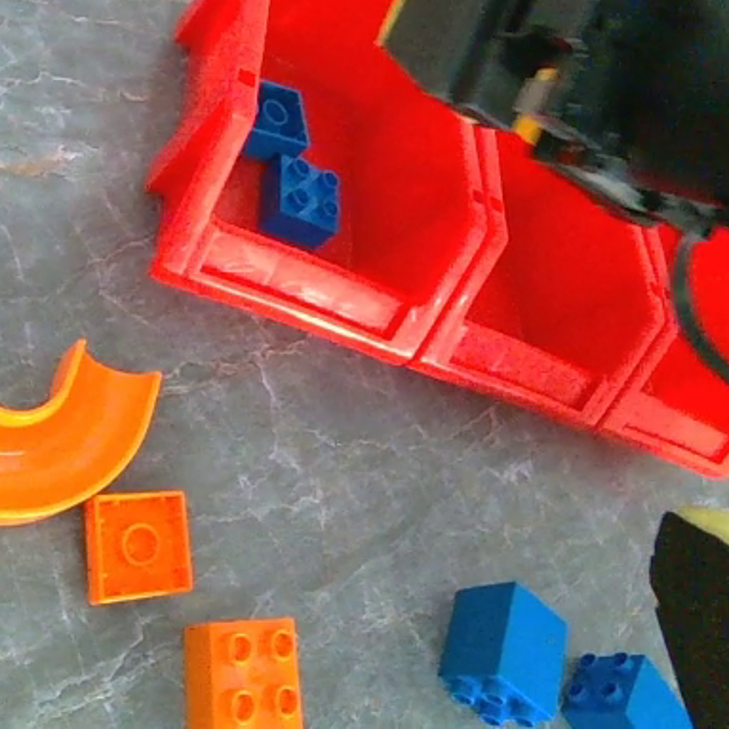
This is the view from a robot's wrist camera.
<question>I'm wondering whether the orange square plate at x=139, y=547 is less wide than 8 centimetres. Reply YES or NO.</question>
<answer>YES</answer>
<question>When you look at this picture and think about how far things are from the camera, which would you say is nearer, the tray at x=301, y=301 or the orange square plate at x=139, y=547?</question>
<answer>orange square plate</answer>
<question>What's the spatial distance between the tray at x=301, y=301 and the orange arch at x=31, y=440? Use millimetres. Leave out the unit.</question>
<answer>113</answer>
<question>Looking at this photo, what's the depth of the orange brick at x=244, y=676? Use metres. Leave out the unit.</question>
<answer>0.232</answer>
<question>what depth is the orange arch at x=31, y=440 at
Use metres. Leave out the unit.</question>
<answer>0.231</answer>
